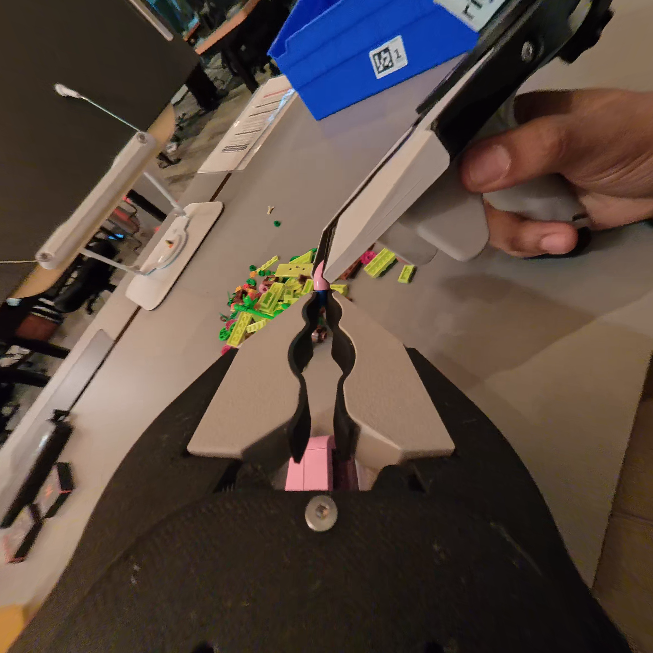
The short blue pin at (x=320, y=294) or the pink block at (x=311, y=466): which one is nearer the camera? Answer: The short blue pin.
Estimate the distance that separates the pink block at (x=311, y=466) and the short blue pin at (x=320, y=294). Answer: About 105 mm.
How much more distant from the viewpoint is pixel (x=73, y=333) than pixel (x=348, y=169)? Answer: About 2514 mm.
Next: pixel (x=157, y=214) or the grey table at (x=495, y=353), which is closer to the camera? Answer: The grey table at (x=495, y=353).
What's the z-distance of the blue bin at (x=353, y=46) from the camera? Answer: About 333 mm.
